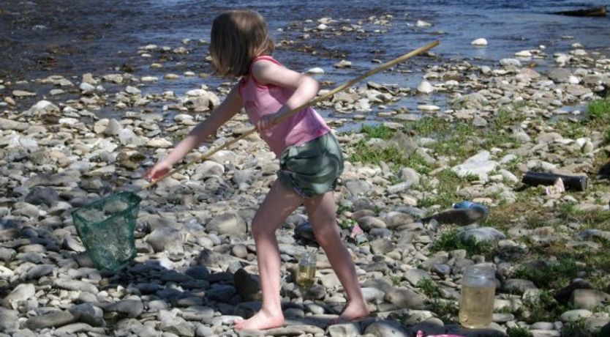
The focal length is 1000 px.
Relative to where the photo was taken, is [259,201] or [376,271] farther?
[259,201]

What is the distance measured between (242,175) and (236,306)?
3038 mm

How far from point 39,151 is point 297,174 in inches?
183

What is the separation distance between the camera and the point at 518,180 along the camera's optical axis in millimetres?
7965

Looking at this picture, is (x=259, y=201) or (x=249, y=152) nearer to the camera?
(x=259, y=201)

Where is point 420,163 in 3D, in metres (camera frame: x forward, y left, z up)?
(8.44, -0.97, 0.05)

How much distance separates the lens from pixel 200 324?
4816mm

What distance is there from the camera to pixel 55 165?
8516 millimetres

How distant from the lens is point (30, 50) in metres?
15.5

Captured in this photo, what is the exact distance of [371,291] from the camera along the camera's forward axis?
5.29 meters

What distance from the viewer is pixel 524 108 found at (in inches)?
420

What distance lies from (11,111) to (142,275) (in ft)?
19.5

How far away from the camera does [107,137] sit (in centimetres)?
970

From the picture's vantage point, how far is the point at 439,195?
24.7 ft

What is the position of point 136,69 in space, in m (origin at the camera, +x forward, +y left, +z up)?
(13.87, 2.34, 1.37)

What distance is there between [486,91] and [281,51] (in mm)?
4693

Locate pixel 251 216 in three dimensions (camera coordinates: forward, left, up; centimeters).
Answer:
(683, 37, -33)

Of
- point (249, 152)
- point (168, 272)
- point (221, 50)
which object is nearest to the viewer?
point (221, 50)

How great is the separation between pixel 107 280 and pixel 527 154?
14.9 ft

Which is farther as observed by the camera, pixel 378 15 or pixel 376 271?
pixel 378 15

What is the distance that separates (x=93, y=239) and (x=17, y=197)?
6.92 feet

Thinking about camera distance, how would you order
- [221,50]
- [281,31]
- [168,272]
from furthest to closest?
[281,31]
[168,272]
[221,50]

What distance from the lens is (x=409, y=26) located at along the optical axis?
718 inches
